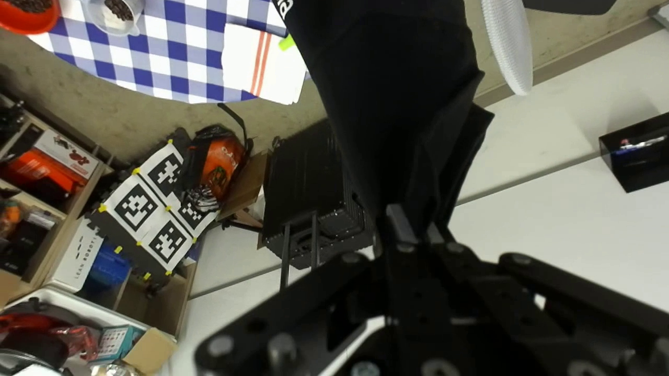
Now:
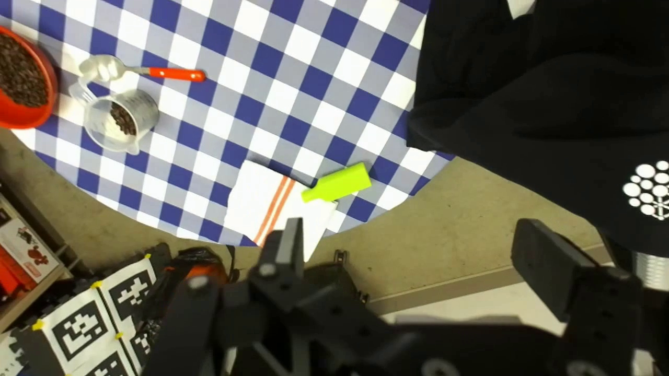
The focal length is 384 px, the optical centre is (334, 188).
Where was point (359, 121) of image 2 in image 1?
out of view
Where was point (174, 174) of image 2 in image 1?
[172, 49]
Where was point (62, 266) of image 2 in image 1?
[101, 163]
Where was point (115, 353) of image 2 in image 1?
[169, 222]
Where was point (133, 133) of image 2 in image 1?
[129, 18]
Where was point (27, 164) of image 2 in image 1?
[37, 79]
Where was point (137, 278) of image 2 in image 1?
[167, 161]
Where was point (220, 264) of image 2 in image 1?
[234, 136]
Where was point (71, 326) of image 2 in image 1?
[128, 205]
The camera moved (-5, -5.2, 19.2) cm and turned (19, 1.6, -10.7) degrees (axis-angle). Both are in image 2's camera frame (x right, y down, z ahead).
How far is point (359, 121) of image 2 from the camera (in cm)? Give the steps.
Same point in image 1: out of view, so can't triangulate
Depth: about 61.0 cm
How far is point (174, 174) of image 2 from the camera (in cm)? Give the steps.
Same point in image 1: (172, 49)
Lens distortion: small
With the camera's turn undone = (172, 49) rotated by (-19, -1.6, 10.7) degrees = (187, 154)
Disparity in y = 154 - 174 = -20 px
Pixels from centre = 154 - 188 = -34 px
Depth = (focal length * move down - pixels from centre * move ahead) / disparity = (384 * (-5.2) - (-34) * 19.2) / (-20) = (-1996.8 - (-652.8)) / (-20) = -1344 / (-20) = 67.2 cm
